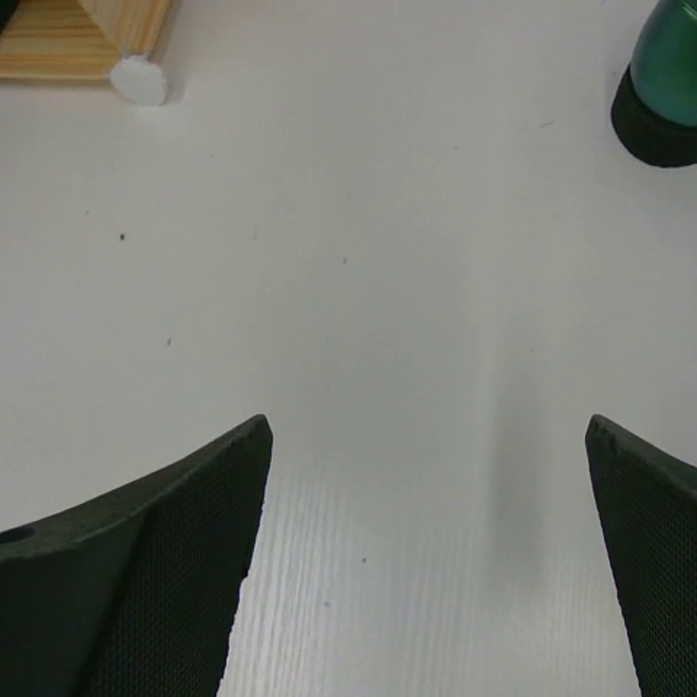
Query: Which edge of the image, left or right, is the gripper closer to than the white round corner connector is?
Result: Right
Query: Using clock directions with 12 straight ahead, is the white round corner connector nearer 9 o'clock or 3 o'clock for someone behind the camera facing the same way?
Result: 9 o'clock
